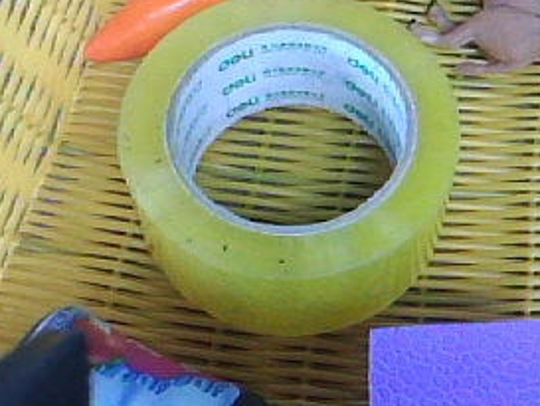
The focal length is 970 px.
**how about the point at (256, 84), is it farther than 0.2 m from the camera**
yes

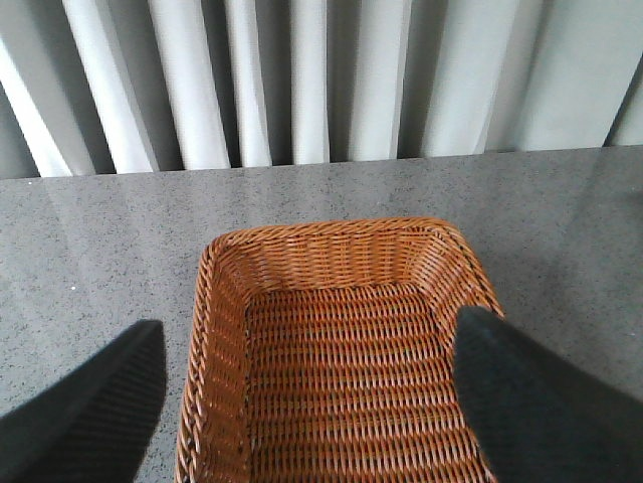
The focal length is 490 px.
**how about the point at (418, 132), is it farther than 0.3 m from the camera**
yes

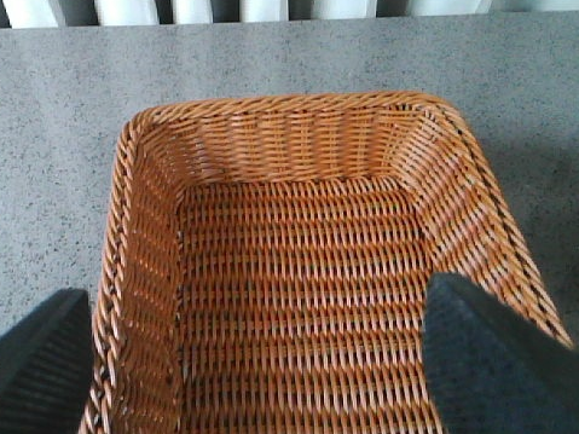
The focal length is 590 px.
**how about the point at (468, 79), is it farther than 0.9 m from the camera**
no

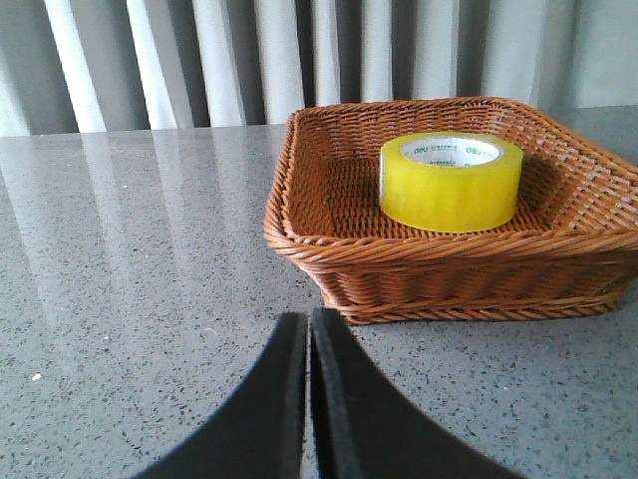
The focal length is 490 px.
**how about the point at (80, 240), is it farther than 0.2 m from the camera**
yes

